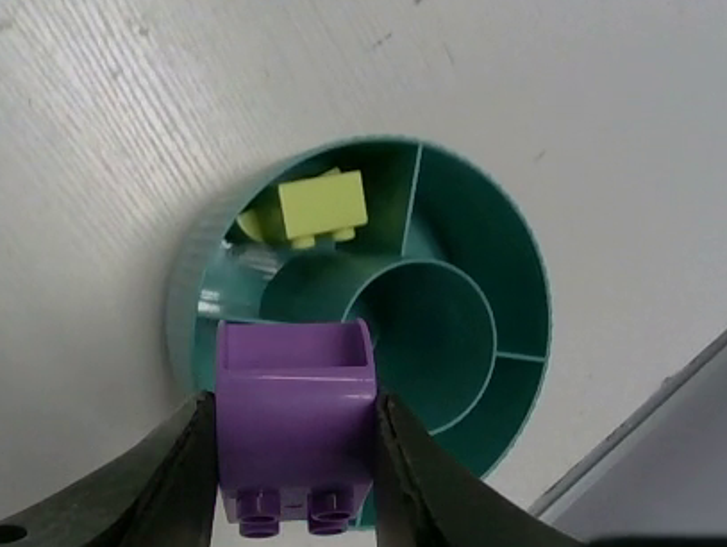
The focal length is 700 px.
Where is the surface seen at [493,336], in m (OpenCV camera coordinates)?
(0.046, 0.023, 0.250)

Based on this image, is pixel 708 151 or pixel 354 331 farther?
pixel 708 151

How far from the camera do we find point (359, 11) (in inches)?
13.82

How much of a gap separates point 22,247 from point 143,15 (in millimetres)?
114

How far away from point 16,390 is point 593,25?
356mm

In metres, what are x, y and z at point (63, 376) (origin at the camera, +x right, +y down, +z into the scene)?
(-0.134, 0.046, 0.304)

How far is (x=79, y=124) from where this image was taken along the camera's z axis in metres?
0.302

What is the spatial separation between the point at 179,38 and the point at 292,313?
14.0cm

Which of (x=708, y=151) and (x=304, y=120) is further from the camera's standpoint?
(x=708, y=151)

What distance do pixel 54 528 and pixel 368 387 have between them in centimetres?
7.5

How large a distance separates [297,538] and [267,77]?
230 millimetres

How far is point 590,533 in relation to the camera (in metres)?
0.436

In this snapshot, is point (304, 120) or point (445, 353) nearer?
point (445, 353)

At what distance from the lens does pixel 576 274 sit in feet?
1.359

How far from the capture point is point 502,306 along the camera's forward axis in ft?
0.996

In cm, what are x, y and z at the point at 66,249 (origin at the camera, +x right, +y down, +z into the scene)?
(-13.0, -1.1, 30.2)

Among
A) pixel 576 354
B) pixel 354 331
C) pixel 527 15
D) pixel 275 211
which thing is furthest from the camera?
pixel 576 354

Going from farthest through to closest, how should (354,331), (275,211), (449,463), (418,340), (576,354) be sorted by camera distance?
(576,354), (418,340), (275,211), (354,331), (449,463)

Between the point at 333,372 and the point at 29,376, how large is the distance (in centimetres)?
21.3

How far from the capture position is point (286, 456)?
0.138m

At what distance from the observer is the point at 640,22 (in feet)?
1.379

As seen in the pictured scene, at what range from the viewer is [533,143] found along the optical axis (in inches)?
15.60

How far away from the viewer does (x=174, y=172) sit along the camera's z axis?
0.319m
